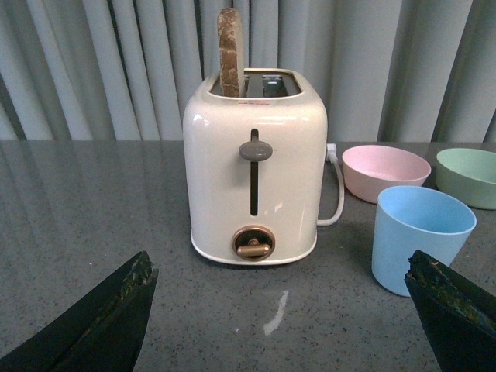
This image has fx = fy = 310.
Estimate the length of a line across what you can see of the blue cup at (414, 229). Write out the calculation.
Real size ≈ 10.2 cm
Endpoints: (380, 284), (439, 191)
Apparent size = sqrt((439 - 380)^2 + (284 - 191)^2) = 110 px
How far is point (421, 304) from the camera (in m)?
0.091
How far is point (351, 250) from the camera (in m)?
0.336
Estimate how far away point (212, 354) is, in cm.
23.4
